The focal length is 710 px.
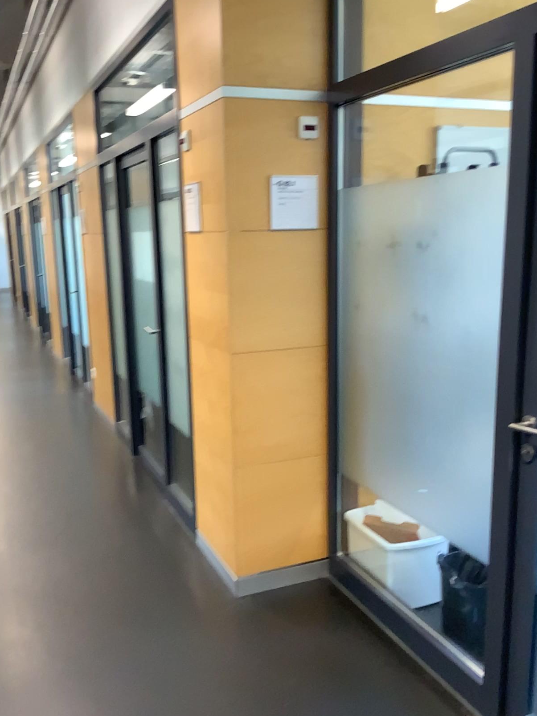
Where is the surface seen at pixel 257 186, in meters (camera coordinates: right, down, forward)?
(-0.04, -0.69, 2.87)

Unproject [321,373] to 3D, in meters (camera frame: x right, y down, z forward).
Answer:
(0.23, 0.07, 3.13)

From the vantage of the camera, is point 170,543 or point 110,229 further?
point 110,229

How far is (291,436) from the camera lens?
3109 mm

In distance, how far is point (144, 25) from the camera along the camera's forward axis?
11.3 feet

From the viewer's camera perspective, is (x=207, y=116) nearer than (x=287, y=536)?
Yes

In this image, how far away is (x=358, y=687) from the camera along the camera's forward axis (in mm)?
2488

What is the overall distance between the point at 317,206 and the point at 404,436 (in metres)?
1.05

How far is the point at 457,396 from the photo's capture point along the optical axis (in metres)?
2.27

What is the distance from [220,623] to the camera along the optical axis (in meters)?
2.89

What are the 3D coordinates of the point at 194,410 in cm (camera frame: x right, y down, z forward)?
(-33, 23, 310)

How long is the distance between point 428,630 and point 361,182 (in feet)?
5.95

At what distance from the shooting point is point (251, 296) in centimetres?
293

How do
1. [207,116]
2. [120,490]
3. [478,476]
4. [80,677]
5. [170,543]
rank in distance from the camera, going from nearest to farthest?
[478,476], [80,677], [207,116], [170,543], [120,490]

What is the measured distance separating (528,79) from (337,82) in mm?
936

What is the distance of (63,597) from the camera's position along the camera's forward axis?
3.12 m

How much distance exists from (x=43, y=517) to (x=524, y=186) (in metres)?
3.16

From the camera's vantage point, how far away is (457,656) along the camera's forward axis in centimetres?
233

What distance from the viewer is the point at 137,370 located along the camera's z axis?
4.71 metres

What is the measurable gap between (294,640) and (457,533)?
34.8 inches

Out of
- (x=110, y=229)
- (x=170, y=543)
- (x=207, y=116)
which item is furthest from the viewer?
(x=110, y=229)

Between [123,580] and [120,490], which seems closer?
[123,580]

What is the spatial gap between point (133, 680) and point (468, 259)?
1.85 metres
